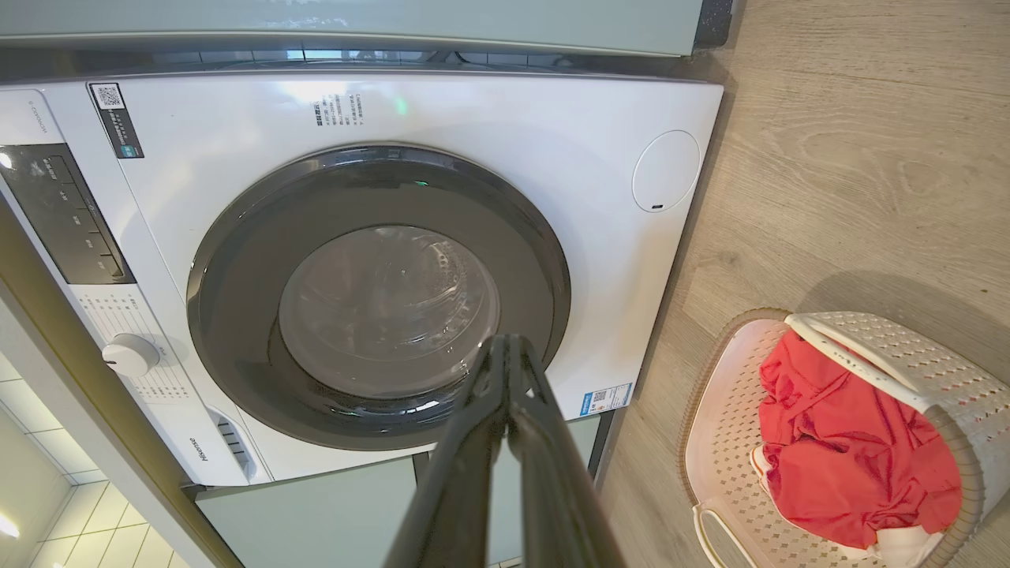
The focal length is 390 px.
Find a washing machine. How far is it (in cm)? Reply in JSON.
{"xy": [303, 223], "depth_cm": 45.3}
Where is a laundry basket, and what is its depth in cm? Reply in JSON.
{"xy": [917, 371], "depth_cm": 27.5}
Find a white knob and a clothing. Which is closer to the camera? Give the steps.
White knob: pixel (131, 356), depth ≈ 46.6 cm
Clothing: pixel (861, 476), depth ≈ 35.1 cm
Compare the depths: 35.1 < 46.6
Closer to the camera: clothing
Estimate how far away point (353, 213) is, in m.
0.458
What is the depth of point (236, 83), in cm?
38.6
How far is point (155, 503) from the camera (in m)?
0.575
